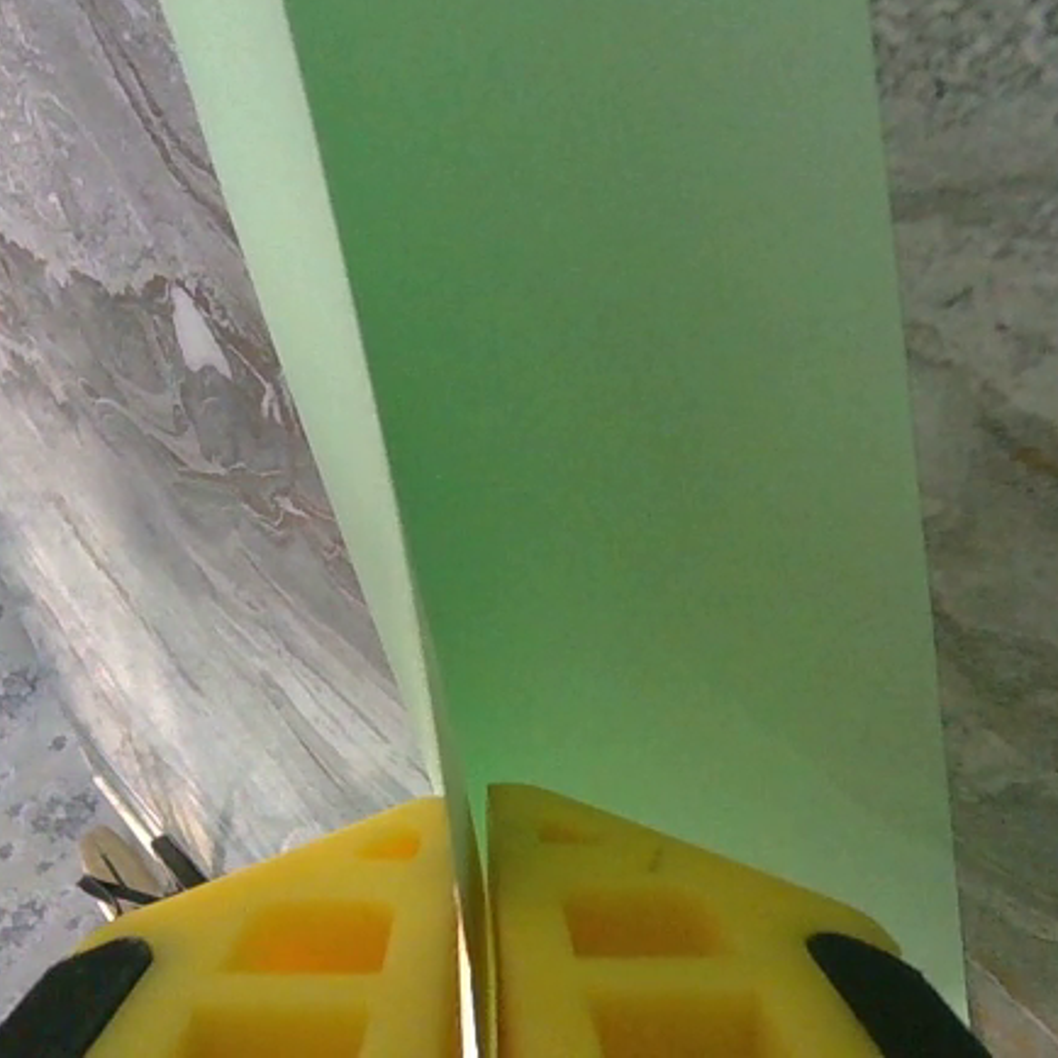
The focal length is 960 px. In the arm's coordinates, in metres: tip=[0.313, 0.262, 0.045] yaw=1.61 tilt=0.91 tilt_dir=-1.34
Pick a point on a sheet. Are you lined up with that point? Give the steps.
Sheet: pixel (637, 327)
Where the gripper would land if lowered straight down: (651, 712)
Offset right in the image ≈ -0.007 m
Offset up in the image ≈ 0.044 m
Image right, in the arm's axes = (cos(yaw), sin(yaw)) = (cos(1.61), sin(1.61)) = (-0.039, 0.999)
Image up, in the arm's axes = (-sin(yaw), cos(yaw)) = (-0.999, -0.039)
Move = offset right * image right + offset up * image up = -0.007 * (-0.039, 0.999) + 0.044 * (-0.999, -0.039) = (-0.044, -0.009) m
New position = tip + move = (0.313, 0.262) + (-0.044, -0.009) = (0.269, 0.253) m
Distance to move = sqrt((-0.044)^2 + (-0.009)^2) = 0.045 m
Lined up (within 0.02 m)? 0.045 >= 0.02, so no
